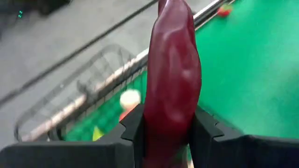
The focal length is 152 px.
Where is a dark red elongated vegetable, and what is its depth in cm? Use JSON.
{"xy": [172, 79], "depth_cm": 7.9}
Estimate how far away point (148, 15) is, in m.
1.90
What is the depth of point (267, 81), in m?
0.34
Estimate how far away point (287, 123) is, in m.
0.30
